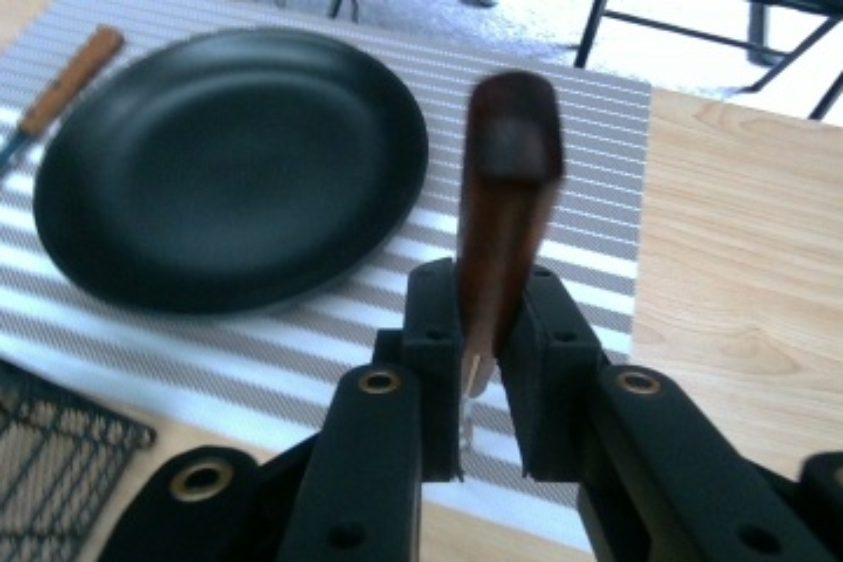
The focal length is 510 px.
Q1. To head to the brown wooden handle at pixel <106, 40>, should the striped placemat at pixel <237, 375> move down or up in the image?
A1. up

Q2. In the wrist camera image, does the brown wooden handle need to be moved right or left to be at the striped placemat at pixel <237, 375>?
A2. right

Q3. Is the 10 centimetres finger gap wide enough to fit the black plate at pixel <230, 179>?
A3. no

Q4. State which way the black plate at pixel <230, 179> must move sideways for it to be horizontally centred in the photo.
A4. right

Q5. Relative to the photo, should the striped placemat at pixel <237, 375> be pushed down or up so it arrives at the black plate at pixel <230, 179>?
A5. up

